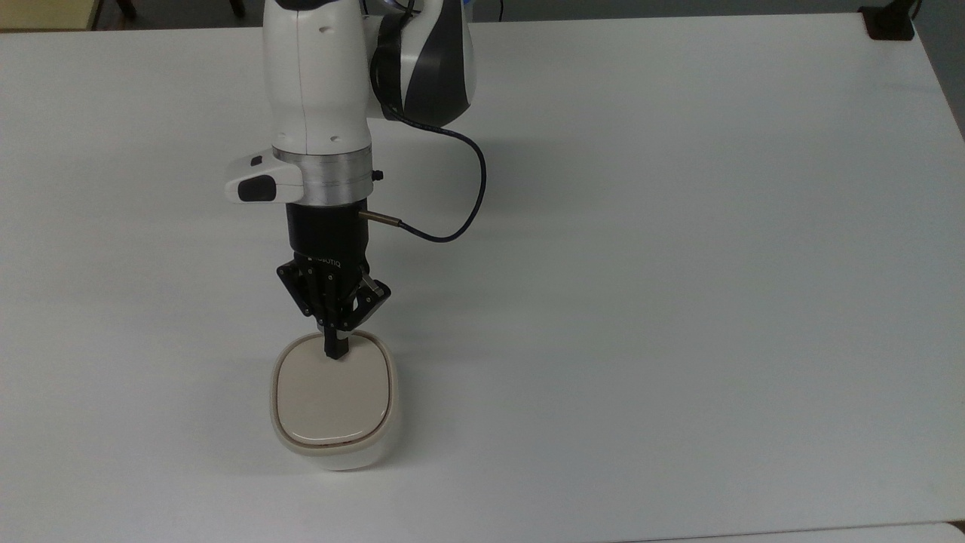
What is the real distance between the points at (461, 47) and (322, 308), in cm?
28.7
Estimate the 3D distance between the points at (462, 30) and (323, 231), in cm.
22.5
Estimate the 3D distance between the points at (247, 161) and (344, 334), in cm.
19.7
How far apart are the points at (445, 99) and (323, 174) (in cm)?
13.7
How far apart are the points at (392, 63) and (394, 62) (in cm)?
0.2
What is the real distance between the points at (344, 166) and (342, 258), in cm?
9.6
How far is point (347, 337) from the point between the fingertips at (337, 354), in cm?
2.7
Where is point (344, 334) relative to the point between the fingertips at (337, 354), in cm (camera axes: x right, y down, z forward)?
1.2, -2.3, -2.2
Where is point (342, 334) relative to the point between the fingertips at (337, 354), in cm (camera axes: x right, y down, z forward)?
1.1, -2.3, -2.4
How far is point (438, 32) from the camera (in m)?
0.610
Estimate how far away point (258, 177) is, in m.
0.572
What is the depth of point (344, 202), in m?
0.608
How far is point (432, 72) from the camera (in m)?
0.609
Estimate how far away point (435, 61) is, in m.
0.607
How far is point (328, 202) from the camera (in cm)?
58.8
